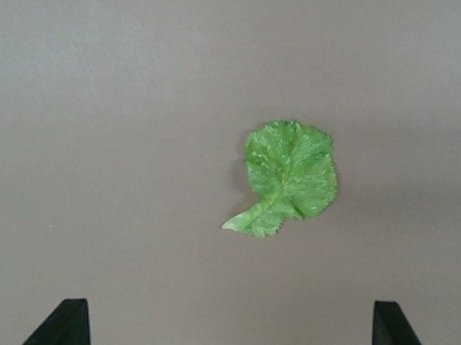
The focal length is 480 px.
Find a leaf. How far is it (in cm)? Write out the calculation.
Pixel: (291, 173)
Endpoints: (273, 233), (303, 124)
Size in the image = sqrt((303 - 273)^2 + (233 - 124)^2) = 113 px
Actual size: about 14.2 cm
Distance = focal length * actual size / size in the image = 480 * 14.2 / 113 = 60.3 cm
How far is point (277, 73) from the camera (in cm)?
59.1
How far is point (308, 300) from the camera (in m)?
0.630
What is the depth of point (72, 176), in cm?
60.0
